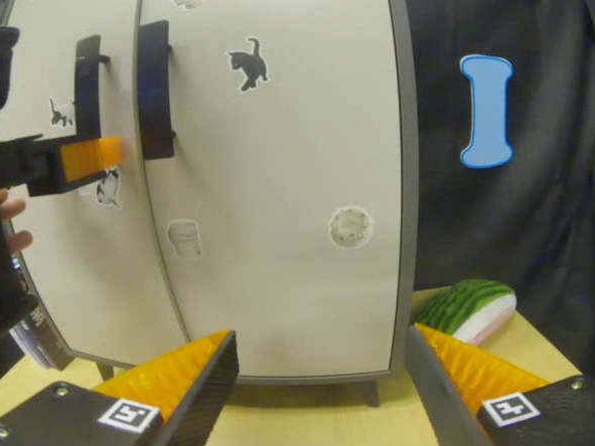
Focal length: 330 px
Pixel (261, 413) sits 46.1 centimeters from the camera.
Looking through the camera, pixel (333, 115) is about 26.7 centimeters away.
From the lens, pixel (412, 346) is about 13.9 centimeters away.
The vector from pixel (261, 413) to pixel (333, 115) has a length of 52.8 centimeters.
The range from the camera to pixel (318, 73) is 25.4 centimeters.
